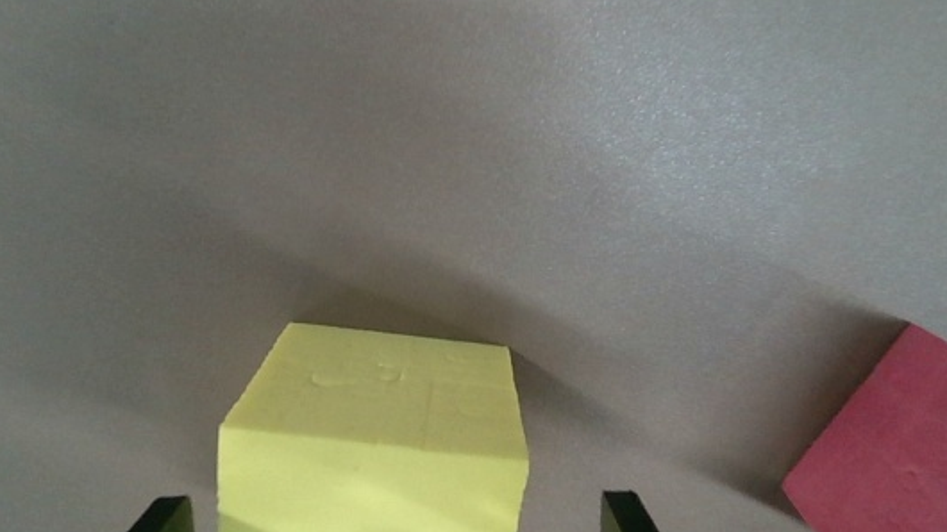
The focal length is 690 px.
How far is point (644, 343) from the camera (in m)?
0.19
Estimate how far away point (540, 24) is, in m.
0.17
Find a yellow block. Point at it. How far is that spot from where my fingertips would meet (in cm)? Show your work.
Where the fingertips would meet: at (398, 506), depth: about 16.4 cm
Yellow block: at (374, 448), depth: about 13.8 cm
Ahead = object depth - fingertip depth = 13.8 - 16.4 = -2.6 cm
Right of the fingertips: about -0.3 cm
Down from the fingertips: about -2.1 cm
Total distance = sqrt(ahead^2 + right^2 + down^2) = sqrt((-2.6)^2 + (-0.3)^2 + (-2.1)^2) = 3.4 cm
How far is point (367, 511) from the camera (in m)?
0.14
